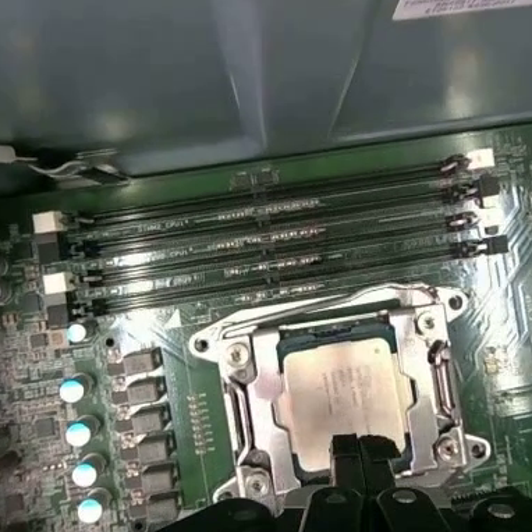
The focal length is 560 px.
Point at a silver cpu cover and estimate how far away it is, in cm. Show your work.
Pixel: (379, 382)
Edges: (228, 412), (452, 378)
Size in the image = √((452 − 228)² + (412 − 378)²) = 227 px
Physical size ≈ 8.1 cm
Depth = focal length × physical size / size in the image = 560 × 8.1 / 227 = 20.0 cm
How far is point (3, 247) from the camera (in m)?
0.195
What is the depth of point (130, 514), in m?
0.195
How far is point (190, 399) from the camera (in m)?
0.198
